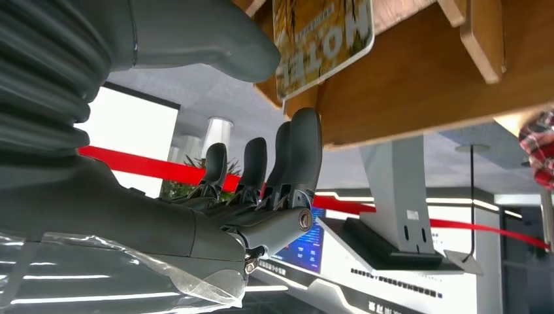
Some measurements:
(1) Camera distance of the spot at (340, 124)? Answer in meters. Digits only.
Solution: 0.159
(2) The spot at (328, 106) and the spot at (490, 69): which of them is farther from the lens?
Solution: spot at (328, 106)
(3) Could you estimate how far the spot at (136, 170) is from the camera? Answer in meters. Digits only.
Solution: 0.700
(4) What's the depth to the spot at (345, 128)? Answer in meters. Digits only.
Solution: 0.155
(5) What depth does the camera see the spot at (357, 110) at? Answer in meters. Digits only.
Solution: 0.152
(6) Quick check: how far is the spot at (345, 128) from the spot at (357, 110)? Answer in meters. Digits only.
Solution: 0.011
